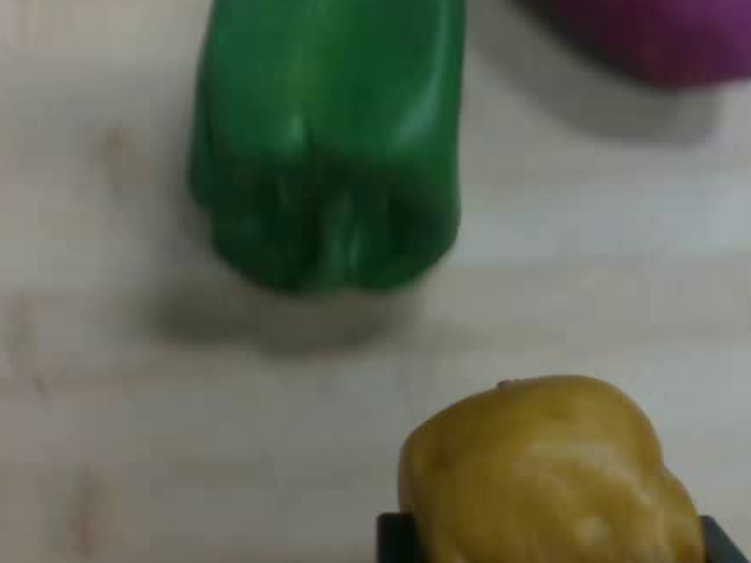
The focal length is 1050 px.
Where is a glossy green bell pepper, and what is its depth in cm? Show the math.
Position in the image: (325, 127)
Edge pixels: (192, 128), (458, 128)
Apparent size = 458 − 192 = 266 px
Real size ≈ 6.2 cm
Distance = focal length × real size ÷ apparent size = 1050 × 6.2 ÷ 266 = 24.5 cm
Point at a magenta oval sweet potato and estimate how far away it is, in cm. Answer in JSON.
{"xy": [651, 13], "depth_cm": 28.6}
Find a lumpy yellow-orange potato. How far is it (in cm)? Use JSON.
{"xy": [555, 544], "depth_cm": 15.1}
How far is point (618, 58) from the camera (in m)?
0.31
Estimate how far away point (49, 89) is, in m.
0.31
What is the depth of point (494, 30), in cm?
31.6
